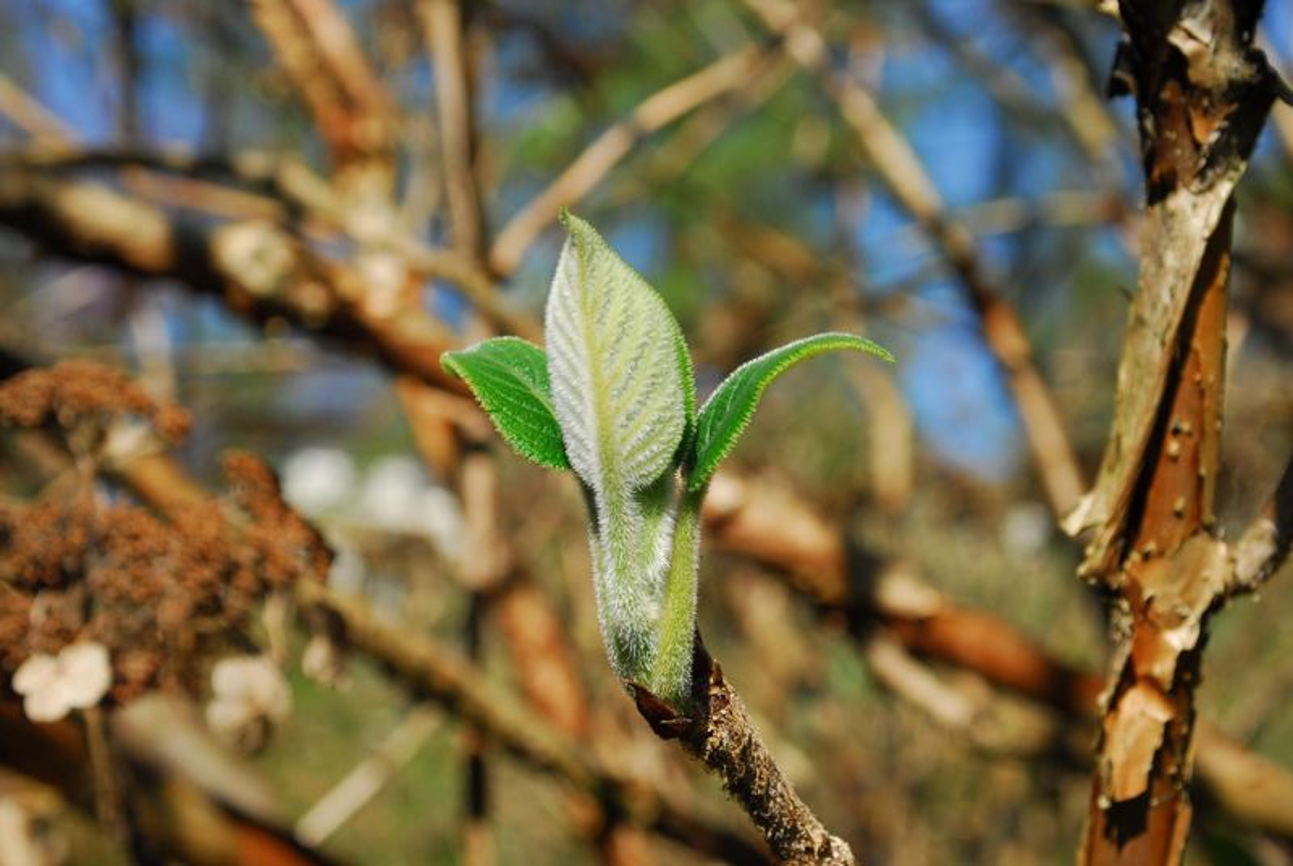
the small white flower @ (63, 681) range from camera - 32.3 centimetres
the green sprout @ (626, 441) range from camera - 23.1 centimetres
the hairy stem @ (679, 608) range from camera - 23.2 centimetres
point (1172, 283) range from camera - 27.2 centimetres
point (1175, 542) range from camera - 28.1 centimetres
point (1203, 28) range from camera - 26.2 centimetres
